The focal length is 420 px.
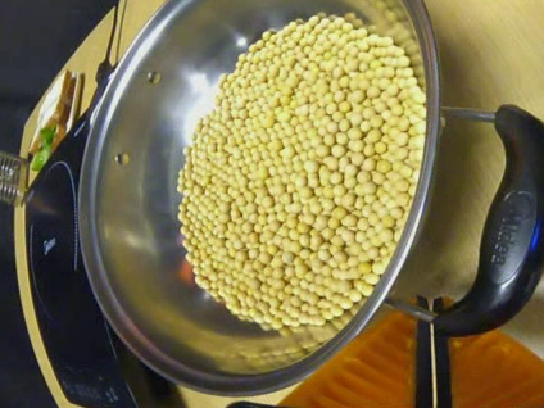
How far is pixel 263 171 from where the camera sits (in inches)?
9.25

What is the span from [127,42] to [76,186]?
25.4 centimetres

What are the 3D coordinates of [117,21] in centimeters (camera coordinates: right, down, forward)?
(-27.6, -30.2, 57.8)

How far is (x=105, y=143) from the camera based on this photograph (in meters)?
0.29

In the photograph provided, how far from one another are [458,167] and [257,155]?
4.64 inches

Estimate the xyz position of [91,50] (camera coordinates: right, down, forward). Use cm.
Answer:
(-33.7, -26.6, 62.8)

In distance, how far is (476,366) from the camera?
93 mm

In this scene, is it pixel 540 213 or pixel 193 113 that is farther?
pixel 193 113

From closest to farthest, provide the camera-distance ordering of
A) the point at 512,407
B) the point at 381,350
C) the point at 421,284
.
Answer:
the point at 512,407
the point at 381,350
the point at 421,284

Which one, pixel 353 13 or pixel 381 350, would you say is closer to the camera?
pixel 381 350

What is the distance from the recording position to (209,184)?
268mm

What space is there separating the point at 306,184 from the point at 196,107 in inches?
4.98

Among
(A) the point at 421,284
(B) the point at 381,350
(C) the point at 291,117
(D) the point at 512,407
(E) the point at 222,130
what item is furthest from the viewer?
(E) the point at 222,130

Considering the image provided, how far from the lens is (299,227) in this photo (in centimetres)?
20.9

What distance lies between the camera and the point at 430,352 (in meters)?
0.10

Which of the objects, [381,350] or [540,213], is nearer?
[540,213]

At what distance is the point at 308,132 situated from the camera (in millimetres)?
215

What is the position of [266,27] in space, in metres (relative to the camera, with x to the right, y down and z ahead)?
(-0.010, -0.127, 0.247)

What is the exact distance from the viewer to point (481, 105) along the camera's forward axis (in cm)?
16.4

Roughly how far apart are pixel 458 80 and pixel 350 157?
0.07 meters

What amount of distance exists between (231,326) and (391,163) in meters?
0.14

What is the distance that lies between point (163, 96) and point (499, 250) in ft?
0.86

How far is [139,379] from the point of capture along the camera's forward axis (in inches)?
11.55
